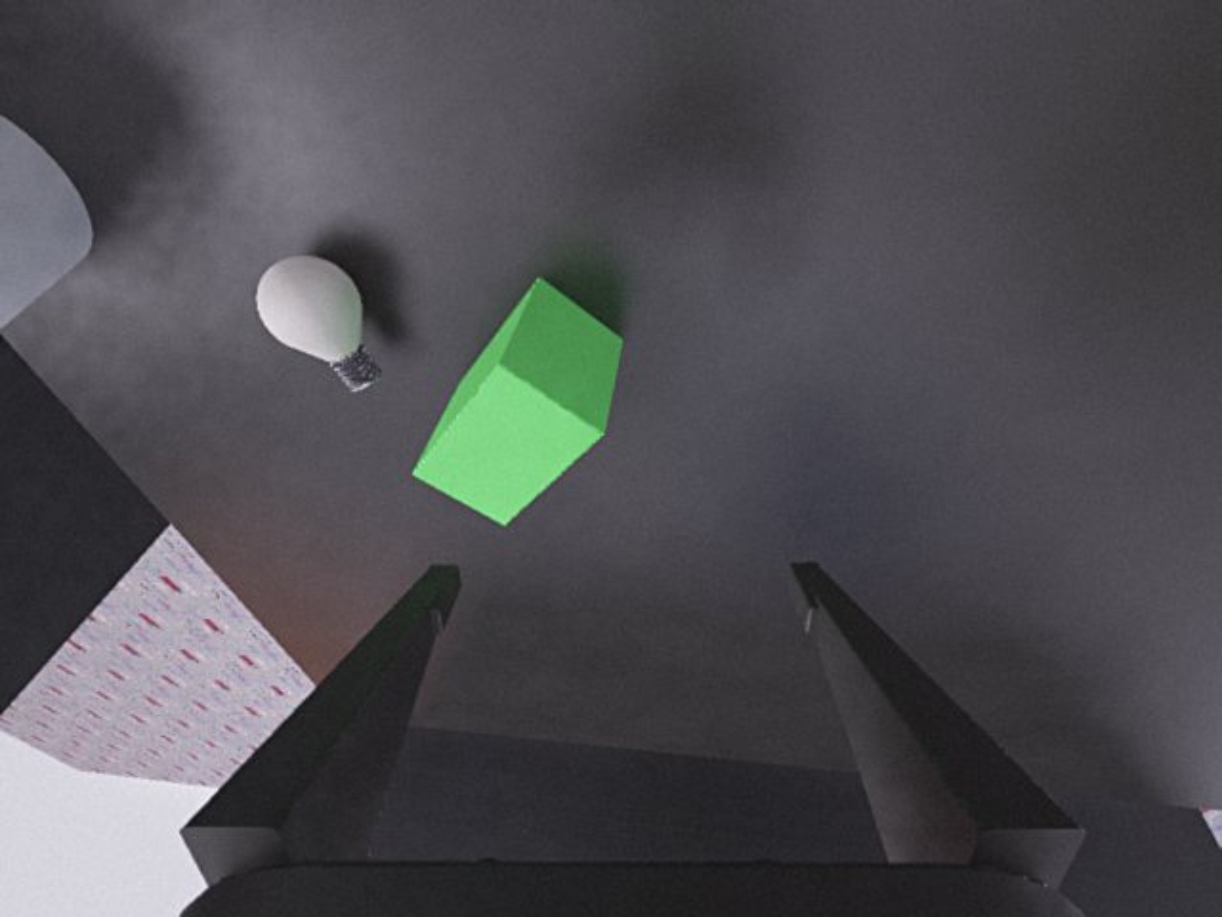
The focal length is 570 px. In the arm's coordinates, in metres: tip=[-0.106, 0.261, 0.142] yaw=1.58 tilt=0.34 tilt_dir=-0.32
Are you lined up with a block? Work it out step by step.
Block: at (526, 405)
Going straight down, the gripper lands at: (647, 379)
Gap right in the image ≈ -0.032 m
Gap up in the image ≈ 0.026 m, ignoring height (the point only appears below the landing spot because of the viewpoint)
Image right, in the arm's axes = (cos(yaw), sin(yaw)) = (cos(1.58), sin(1.58)) = (-0.009, 1.000)
Image up, in the arm's axes = (-sin(yaw), cos(yaw)) = (-1.000, -0.009)
Move = gap right * image right + gap up * image up = -0.032 * (-0.009, 1.000) + 0.026 * (-1.000, -0.009) = (-0.026, -0.032) m
Goal = tip + move = (-0.106, 0.261) + (-0.026, -0.032) = (-0.132, 0.229) m
Length of the move = sqrt((-0.026)^2 + (-0.032)^2) = 0.041 m
Lined up (within 0.02 m)? 0.041 >= 0.02, so no
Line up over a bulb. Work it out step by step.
Bulb: at (317, 316)
Going straight down, the gripper lands at: (647, 379)
Gap right in the image ≈ -0.105 m
Gap up in the image ≈ 0.038 m
Image right, in the arm's axes = (cos(yaw), sin(yaw)) = (cos(1.58), sin(1.58)) = (-0.009, 1.000)
Image up, in the arm's axes = (-sin(yaw), cos(yaw)) = (-1.000, -0.009)
Move = gap right * image right + gap up * image up = -0.105 * (-0.009, 1.000) + 0.038 * (-1.000, -0.009) = (-0.037, -0.105) m
Goal = tip + move = (-0.106, 0.261) + (-0.037, -0.105) = (-0.143, 0.156) m
Length of the move = sqrt((-0.037)^2 + (-0.105)^2) = 0.111 m
Already lined up (within 0.02 m)? 0.111 >= 0.02, so no
